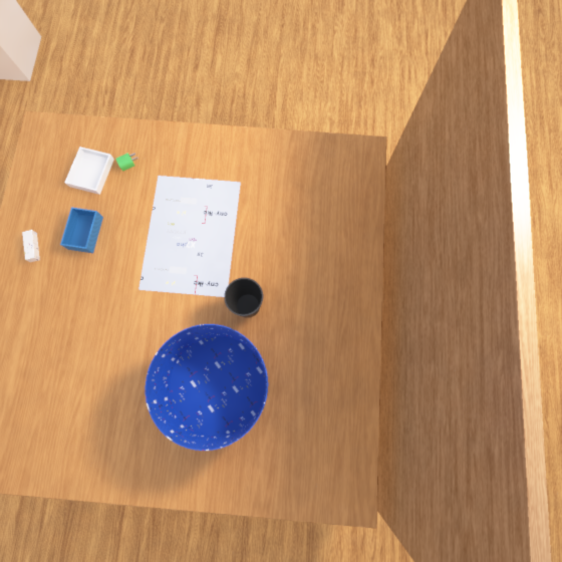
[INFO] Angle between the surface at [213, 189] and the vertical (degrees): 90 deg
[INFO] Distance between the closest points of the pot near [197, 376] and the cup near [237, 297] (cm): 3.3cm
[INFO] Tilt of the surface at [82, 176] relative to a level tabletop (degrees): 0 deg
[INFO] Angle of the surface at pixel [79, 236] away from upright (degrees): 90 deg
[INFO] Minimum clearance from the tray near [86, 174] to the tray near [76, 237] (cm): 5.7cm
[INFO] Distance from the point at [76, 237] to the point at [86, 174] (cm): 16.9cm
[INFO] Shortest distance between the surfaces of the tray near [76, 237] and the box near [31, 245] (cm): 7.0cm
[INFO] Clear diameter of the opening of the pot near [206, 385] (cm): 23.1cm
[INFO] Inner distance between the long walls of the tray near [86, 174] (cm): 7.6cm
